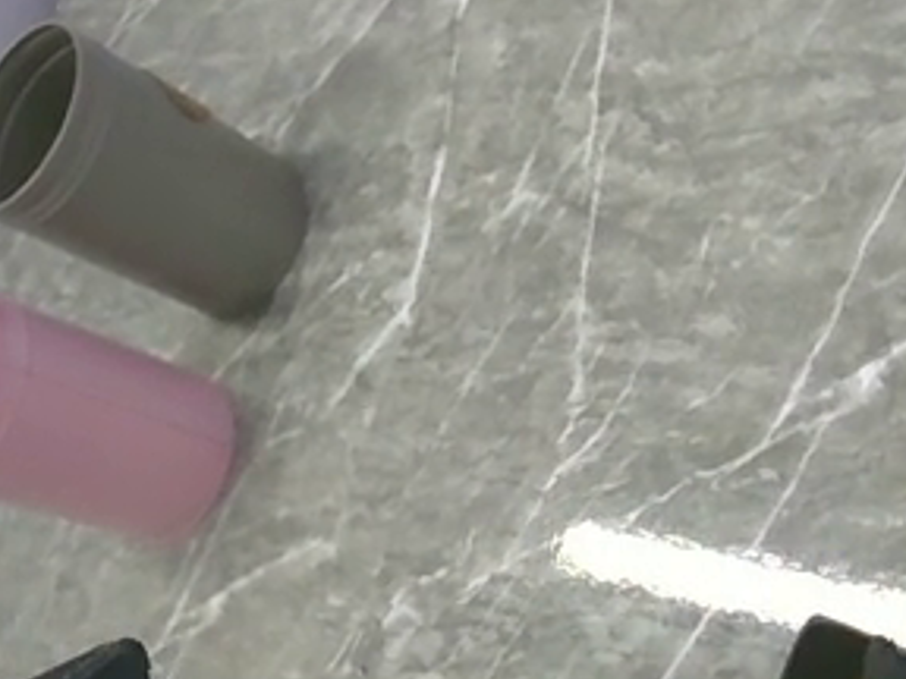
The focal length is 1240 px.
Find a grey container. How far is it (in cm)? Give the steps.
Location: (127, 174)
Opposite edges: (94, 262), (180, 91)
Size in the image = sqrt((180 - 94)^2 + (262 - 91)^2) = 191 px
True size: about 10.3 cm
Depth = focal length * true size / size in the image = 1240 * 10.3 / 191 = 66.9 cm
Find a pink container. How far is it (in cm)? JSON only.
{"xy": [48, 425], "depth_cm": 61.8}
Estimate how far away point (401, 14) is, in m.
0.718
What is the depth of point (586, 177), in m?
0.608
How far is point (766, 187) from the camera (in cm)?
54.7
